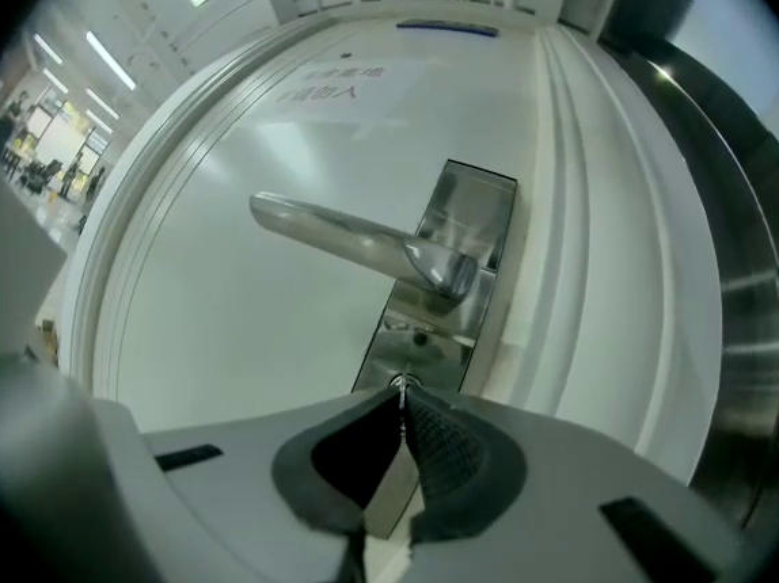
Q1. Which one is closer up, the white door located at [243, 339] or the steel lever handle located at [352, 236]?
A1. steel lever handle

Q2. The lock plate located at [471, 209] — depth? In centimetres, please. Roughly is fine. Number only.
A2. 16

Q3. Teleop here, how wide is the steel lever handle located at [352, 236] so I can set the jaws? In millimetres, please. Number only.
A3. 21

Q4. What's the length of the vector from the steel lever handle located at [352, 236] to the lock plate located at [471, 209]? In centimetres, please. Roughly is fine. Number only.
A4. 11

